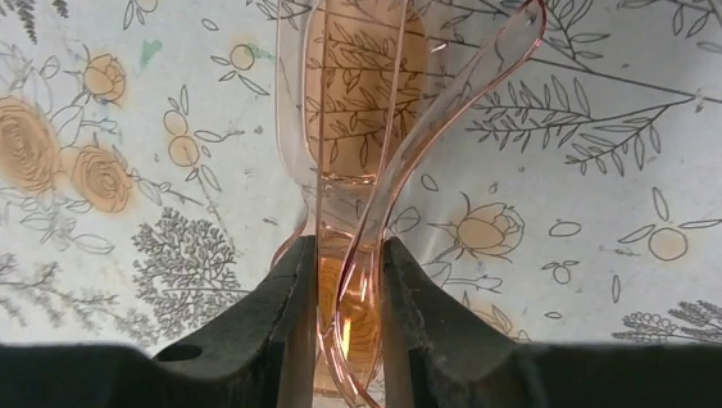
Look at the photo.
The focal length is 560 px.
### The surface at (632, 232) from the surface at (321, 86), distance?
9.3 centimetres or so.

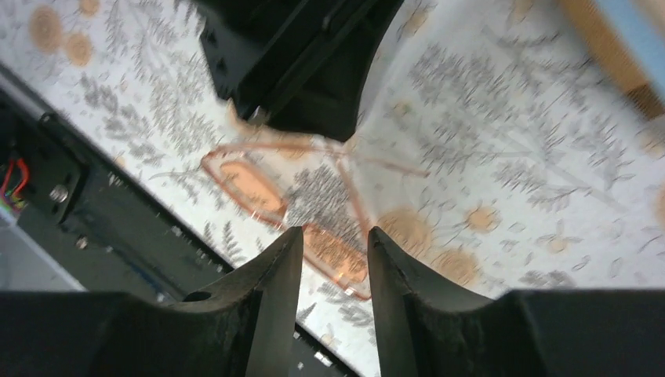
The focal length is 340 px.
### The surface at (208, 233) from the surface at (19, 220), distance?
22.3 centimetres or so.

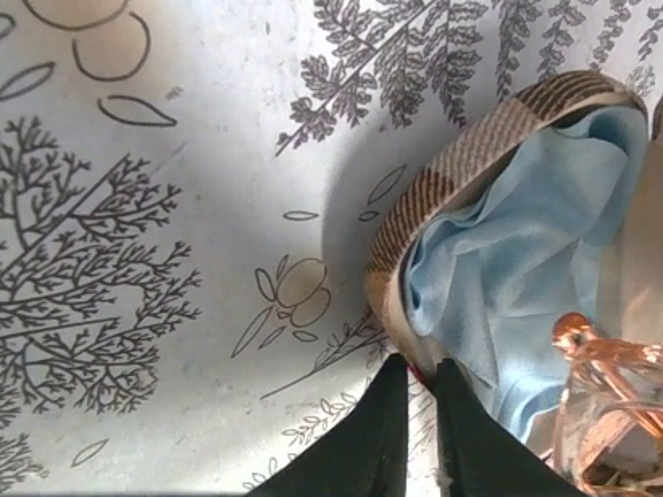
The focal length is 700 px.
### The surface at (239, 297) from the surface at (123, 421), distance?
2.5 centimetres or so.

